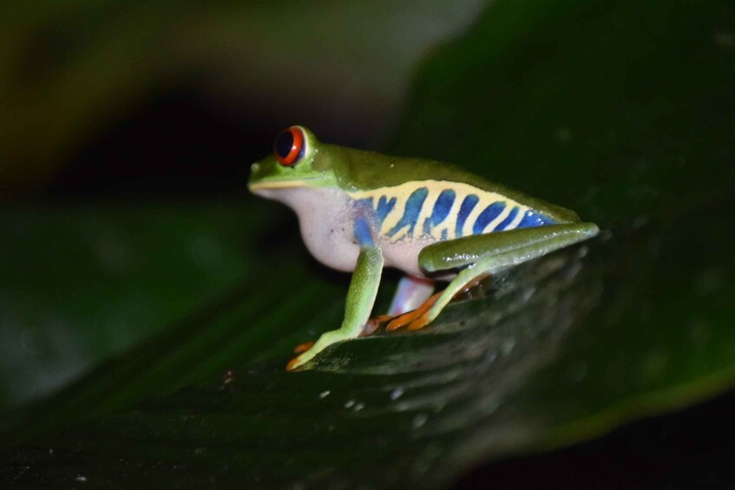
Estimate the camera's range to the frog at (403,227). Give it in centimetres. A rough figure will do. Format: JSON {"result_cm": 21}
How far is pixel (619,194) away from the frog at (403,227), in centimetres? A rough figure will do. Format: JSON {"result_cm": 3}
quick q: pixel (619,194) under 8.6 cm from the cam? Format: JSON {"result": false}
